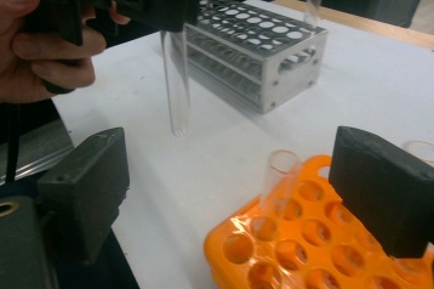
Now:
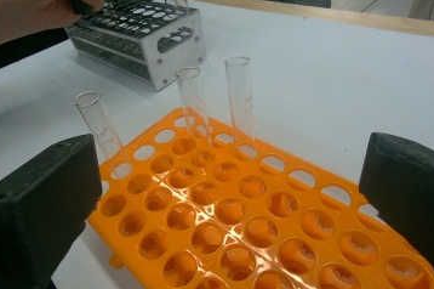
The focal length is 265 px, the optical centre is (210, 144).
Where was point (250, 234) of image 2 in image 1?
out of view
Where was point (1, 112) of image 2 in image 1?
[93, 104]
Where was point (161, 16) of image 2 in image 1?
[284, 31]
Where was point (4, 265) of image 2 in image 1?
on the gripper
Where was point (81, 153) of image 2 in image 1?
on the gripper
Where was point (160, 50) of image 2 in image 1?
[279, 71]
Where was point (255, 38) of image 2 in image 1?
[372, 67]
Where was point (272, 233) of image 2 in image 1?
out of view
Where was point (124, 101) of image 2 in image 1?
[224, 118]
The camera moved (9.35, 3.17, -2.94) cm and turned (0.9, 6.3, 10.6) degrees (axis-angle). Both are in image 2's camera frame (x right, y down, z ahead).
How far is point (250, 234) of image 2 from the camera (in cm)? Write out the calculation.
Match in image 1: out of view, so can't triangulate
Estimated depth ≈ 15.2 cm
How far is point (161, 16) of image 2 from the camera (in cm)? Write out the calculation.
Match in image 1: (284, 31)
Lens distortion: small
Without the rotation = (284, 31) rotated by (-0.9, -6.3, -10.6) degrees = (232, 29)
Shift in x = 232 − 161 = 71 px
Pixels from centre = 232 − 210 = 22 px
Depth = (focal length × move right − pixels from centre × move ahead) / shift = (265 × 9.35 − 22 × (-2.94)) / 71 = (2477.75 − (-64.68)) / 71 = 2542.43 / 71 = 35.8 cm
